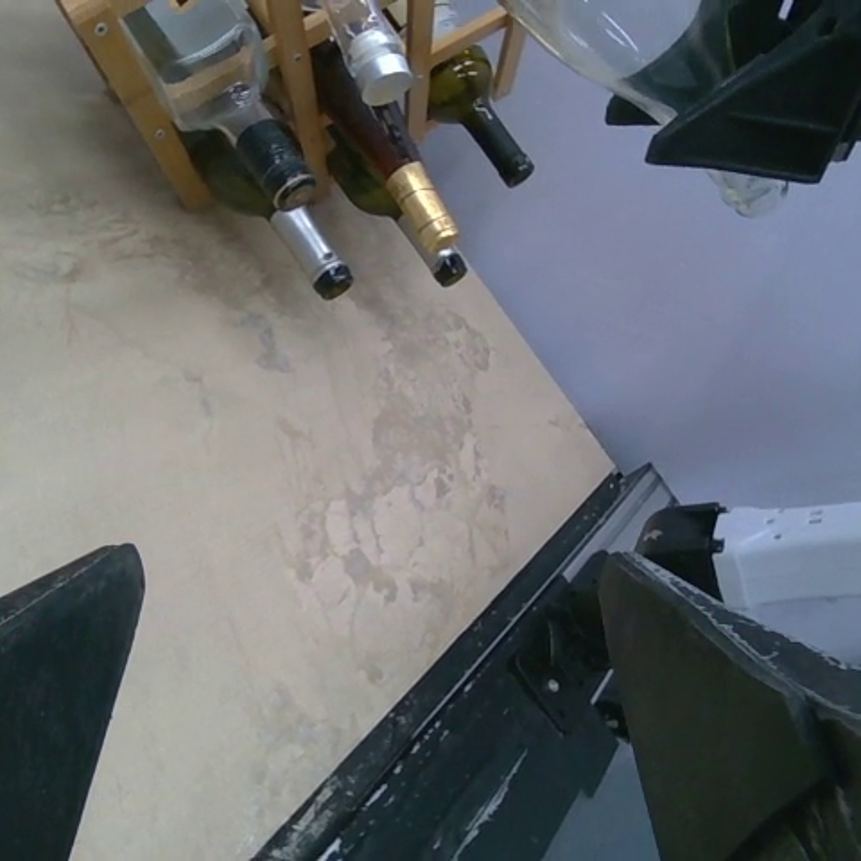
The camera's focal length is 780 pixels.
Operator: For a loop over y counting up from 0 in top-left-origin pixel coordinates, which is reached first, the black cap at <338, 278> or the wine bottle at <194, 36>?
(A) the wine bottle
(B) the black cap
Robot: A
Operator: If I slice the image with a vertical cut through the gripper, which piece, right or left, would contain the black cap at <338, 278>?
(A) left
(B) right
Robot: A
Operator: To swap the places of the wine bottle at <194, 36> and the black cap at <338, 278>, which way in the image must the wine bottle at <194, 36> move, left or right?
(A) right
(B) left
Robot: A
